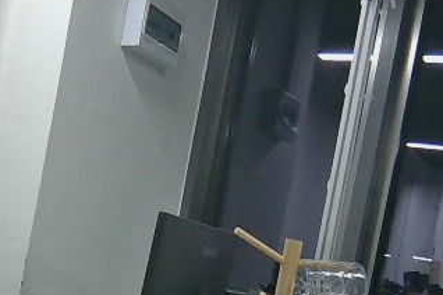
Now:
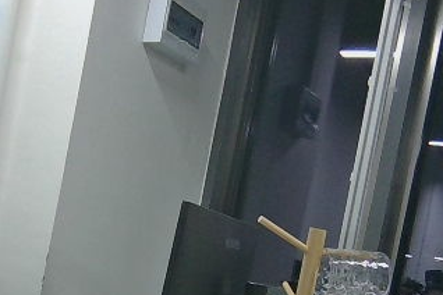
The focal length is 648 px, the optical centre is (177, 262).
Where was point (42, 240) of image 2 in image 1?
[20, 244]
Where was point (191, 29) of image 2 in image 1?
[170, 33]
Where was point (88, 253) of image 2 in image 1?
[67, 258]
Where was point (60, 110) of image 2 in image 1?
[38, 114]
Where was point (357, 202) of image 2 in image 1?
[334, 209]
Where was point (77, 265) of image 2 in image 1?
[56, 269]
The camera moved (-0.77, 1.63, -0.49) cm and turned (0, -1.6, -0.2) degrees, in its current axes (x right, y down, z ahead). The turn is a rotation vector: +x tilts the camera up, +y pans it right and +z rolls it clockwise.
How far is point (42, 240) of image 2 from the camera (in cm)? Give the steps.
Same point in image 1: (20, 244)
Lens distortion: small
Without the rotation = (20, 244) rotated by (0, 1.6, 0.2) degrees = (39, 244)
Disparity in y = 244 - 240 = 4 px, too small to triangulate
Depth: about 238.5 cm
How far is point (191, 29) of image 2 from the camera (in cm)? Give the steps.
Same point in image 1: (170, 33)
Lens distortion: small
Without the rotation = (170, 33) rotated by (0, 1.6, 0.2) degrees = (189, 33)
Disparity in y = 33 - 29 = 4 px, too small to triangulate
Depth: about 272.6 cm
